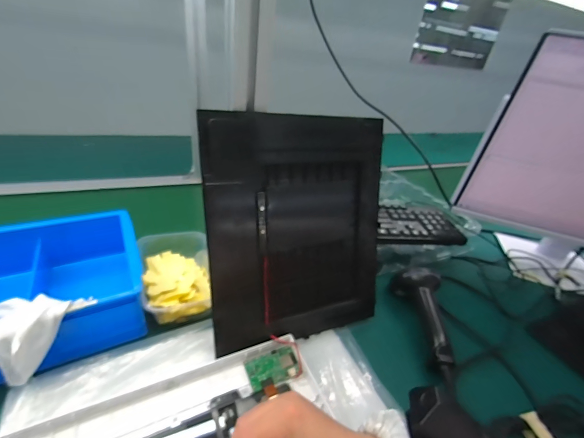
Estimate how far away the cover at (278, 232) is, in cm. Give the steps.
Endpoints: (221, 110), (221, 357)
Real size ≈ 31.5 cm
Size in the image = 357 - 110 = 247 px
Focal length ≈ 290 px
Distance from the camera = focal length × real size / size in the image = 290 × 31.5 / 247 = 37.0 cm
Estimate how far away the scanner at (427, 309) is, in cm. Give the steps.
Endpoints: (395, 273), (453, 366)
Real size ≈ 16.4 cm
Size in the image = √((453 - 395)² + (366 - 273)²) = 110 px
Distance from the camera = focal length × real size / size in the image = 290 × 16.4 / 110 = 43.2 cm
